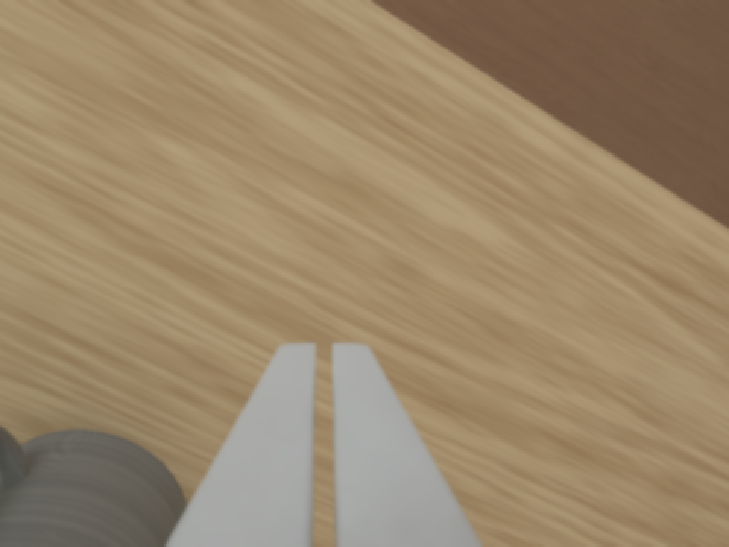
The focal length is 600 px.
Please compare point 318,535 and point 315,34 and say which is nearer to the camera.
Point 315,34
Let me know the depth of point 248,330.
23.7 cm
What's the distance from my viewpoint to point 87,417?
24.2 cm
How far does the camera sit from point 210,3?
19.7 cm
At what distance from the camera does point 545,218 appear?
23.3 cm
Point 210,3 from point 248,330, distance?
11.9 cm
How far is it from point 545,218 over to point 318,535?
17.0 cm
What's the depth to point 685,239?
24.2 cm
